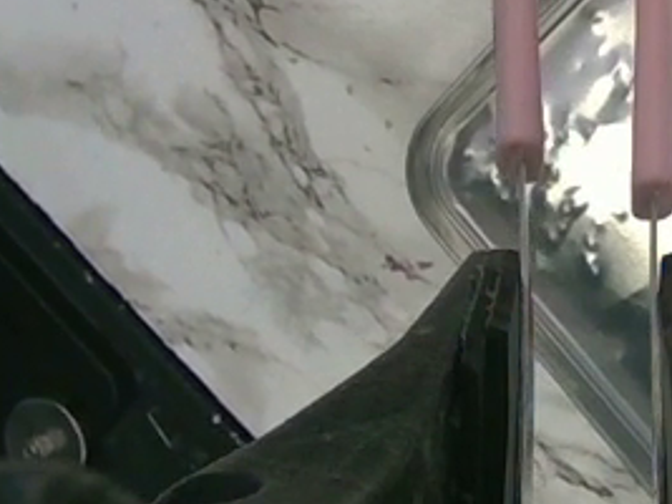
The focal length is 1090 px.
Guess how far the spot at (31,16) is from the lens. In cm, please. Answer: 36.0 cm
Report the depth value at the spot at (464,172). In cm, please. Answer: 29.5 cm
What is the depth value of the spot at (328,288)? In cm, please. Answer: 32.6 cm
